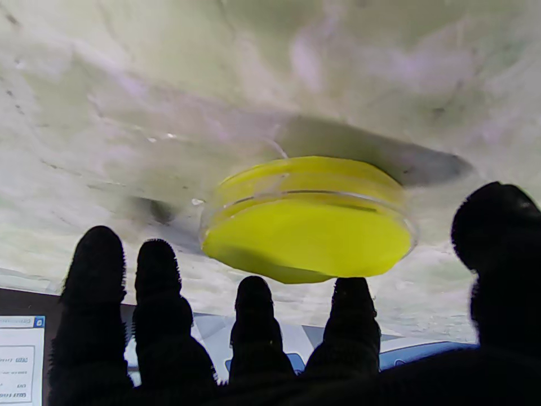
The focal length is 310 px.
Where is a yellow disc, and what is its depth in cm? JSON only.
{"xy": [305, 226], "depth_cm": 10.0}
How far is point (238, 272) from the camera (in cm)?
21.5
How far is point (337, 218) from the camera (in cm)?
9.7
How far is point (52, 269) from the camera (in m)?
0.24
